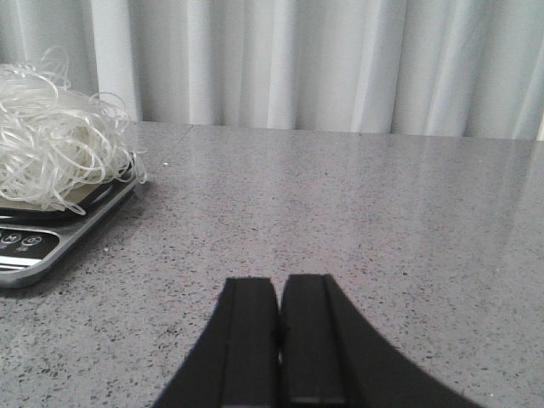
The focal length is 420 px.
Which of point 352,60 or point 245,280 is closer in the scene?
point 245,280

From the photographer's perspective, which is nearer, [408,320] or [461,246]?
[408,320]

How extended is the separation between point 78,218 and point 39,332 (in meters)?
0.100

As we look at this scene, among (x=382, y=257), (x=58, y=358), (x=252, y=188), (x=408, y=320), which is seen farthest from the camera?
(x=252, y=188)

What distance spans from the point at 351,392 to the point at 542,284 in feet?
0.969

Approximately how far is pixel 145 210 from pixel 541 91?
0.642m

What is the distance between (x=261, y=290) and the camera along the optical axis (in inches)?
3.89

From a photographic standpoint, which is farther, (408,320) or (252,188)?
(252,188)

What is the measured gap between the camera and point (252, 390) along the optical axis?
0.068m

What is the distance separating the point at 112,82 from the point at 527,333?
2.122ft

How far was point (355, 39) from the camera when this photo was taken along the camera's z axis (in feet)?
2.157

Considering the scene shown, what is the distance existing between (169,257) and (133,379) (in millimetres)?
114

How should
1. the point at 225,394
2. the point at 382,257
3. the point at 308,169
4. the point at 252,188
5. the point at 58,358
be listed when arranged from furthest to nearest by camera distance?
1. the point at 308,169
2. the point at 252,188
3. the point at 382,257
4. the point at 58,358
5. the point at 225,394

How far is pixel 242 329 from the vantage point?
0.084 metres

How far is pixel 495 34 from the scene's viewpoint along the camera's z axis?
653 mm

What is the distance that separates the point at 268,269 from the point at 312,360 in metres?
0.225

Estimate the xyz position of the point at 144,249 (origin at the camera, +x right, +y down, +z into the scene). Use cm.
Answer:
(-9.5, 4.2, 32.2)

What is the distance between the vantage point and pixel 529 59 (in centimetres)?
65.8

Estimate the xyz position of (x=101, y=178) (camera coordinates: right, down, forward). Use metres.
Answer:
(-0.137, -0.013, 0.343)

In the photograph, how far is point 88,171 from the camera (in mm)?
326

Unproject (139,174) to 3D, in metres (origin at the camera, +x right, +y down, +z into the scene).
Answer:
(-0.129, -0.019, 0.419)

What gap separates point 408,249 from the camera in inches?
13.34

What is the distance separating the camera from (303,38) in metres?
0.660
